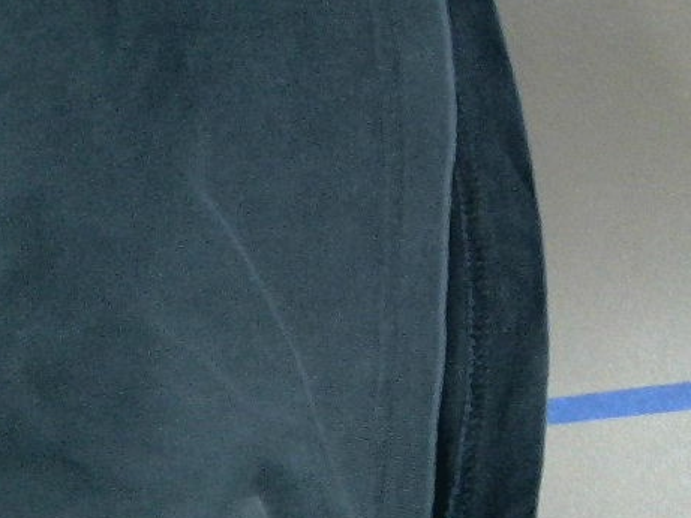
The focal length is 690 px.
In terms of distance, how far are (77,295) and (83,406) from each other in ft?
0.149

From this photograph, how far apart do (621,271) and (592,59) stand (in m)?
0.069

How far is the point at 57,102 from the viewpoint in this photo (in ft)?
0.944

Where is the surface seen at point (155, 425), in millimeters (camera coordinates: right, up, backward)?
(-77, -67, -277)

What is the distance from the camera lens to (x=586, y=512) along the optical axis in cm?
25.3

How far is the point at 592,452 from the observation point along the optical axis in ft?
0.805

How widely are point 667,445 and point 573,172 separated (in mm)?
104

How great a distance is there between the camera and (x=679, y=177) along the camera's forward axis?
0.218 m

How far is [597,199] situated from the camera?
223 mm

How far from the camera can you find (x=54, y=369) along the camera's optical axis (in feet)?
0.932

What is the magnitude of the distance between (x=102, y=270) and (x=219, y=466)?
0.303ft

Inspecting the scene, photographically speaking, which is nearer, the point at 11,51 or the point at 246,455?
the point at 246,455

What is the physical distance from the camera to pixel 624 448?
0.797 feet

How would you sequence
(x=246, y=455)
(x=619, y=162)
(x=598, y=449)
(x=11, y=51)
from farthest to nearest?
(x=11, y=51) > (x=246, y=455) > (x=598, y=449) > (x=619, y=162)

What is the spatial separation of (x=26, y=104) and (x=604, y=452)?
266mm

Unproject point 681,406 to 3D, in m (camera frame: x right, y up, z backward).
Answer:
(0.116, -0.051, -0.236)

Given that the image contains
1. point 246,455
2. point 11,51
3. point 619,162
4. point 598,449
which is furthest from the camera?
point 11,51

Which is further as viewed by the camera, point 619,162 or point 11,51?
point 11,51

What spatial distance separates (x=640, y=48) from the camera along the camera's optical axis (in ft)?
0.689

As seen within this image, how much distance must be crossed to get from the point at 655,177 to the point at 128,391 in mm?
211

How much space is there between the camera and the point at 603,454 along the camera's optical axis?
0.804 feet

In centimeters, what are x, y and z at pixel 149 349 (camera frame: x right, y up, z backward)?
(-7.9, -3.6, -27.8)
